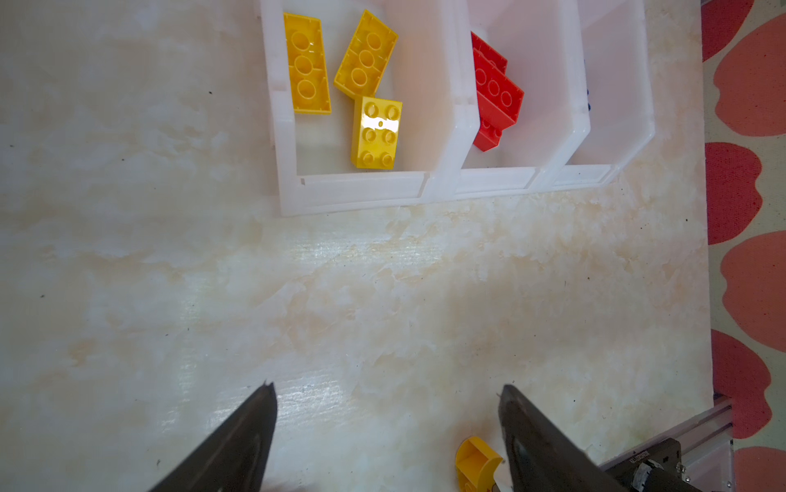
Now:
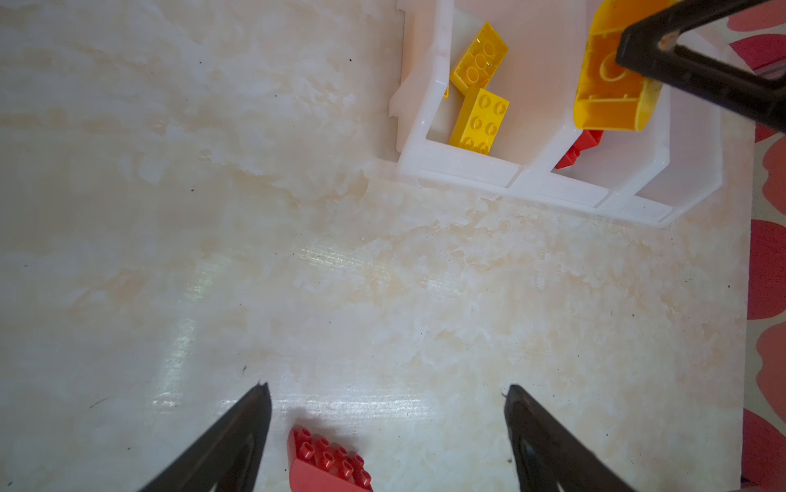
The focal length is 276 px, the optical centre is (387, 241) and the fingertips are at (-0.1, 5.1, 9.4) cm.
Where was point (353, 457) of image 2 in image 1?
out of view
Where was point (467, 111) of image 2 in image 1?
[357, 123]
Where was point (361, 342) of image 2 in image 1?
[289, 395]
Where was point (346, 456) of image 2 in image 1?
out of view
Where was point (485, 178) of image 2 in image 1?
[390, 194]
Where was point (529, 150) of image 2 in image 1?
[430, 154]
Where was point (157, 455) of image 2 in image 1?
out of view
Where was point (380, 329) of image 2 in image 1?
[309, 375]
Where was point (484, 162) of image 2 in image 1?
[381, 179]
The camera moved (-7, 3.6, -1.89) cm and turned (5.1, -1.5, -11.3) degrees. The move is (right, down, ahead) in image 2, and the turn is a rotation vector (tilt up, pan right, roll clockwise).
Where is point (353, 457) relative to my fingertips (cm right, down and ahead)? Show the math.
Same point in image 1: out of view, so can't triangulate
Depth by eye ~ 21.1 cm
Right of the camera ~ -2.6 cm
Down from the camera ~ 15.5 cm
From the fingertips = (right, down, depth) - fingertips = (-2.6, 15.5, 21.1) - (-0.1, 5.1, 9.4) = (-2.5, 10.4, 11.7) cm
Would closing now pinch that exact spot? no
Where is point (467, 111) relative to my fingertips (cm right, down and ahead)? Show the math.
Same point in image 1: (357, 123)
Lens distortion: small
Without the rotation = (357, 123) rotated by (-5.1, 1.5, 11.3) degrees = (386, 148)
Parallax in x = 386 - 467 = -81 px
Pixels from centre = 386 - 387 = -1 px
Depth = (focal length * move right - pixels from centre * move ahead) / parallax = (276 * (-7) - (-1) * (-1.89)) / (-81) = (-1932 - 1.89) / (-81) = -1933.89 / (-81) = 23.9 cm
Right of the camera ~ 6.9 cm
Down from the camera ~ -10.5 cm
From the fingertips = (right, down, depth) - fingertips = (6.9, -10.5, 23.9) - (-0.1, 5.1, 9.4) = (7.0, -15.6, 14.5) cm
Would closing now pinch that exact spot? no
